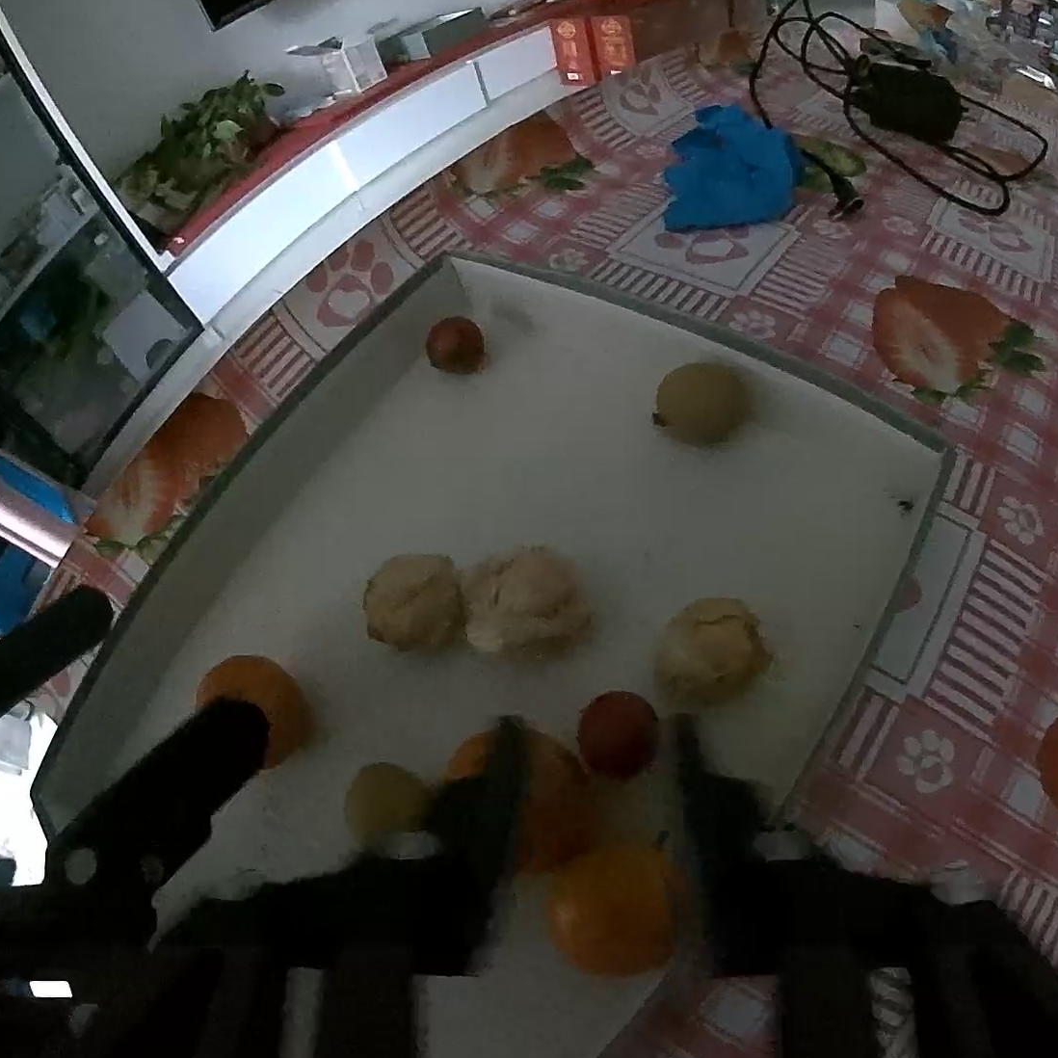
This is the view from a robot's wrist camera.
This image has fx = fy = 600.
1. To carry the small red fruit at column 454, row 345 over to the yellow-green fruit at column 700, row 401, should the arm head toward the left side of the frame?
No.
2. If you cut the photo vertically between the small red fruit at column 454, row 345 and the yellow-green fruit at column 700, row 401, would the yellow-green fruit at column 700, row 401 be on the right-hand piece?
Yes.
